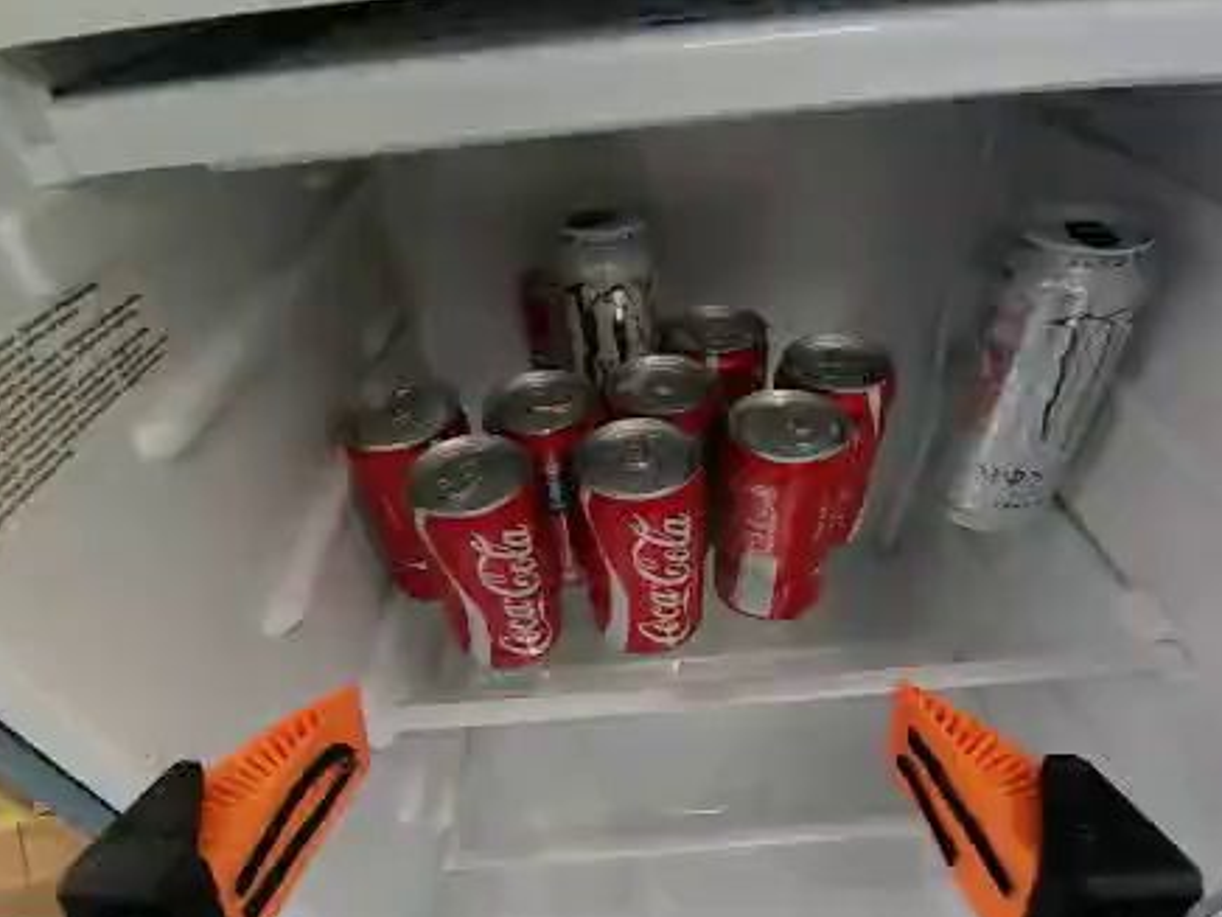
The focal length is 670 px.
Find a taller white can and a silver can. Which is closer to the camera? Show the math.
Taller white can: at (1046, 377), depth ≈ 30.4 cm
Silver can: at (603, 295), depth ≈ 35.1 cm
Compare the depths: 30.4 < 35.1
Closer to the camera: taller white can
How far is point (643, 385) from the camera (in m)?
0.323
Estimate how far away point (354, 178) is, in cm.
35.8
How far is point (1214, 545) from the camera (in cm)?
28.8
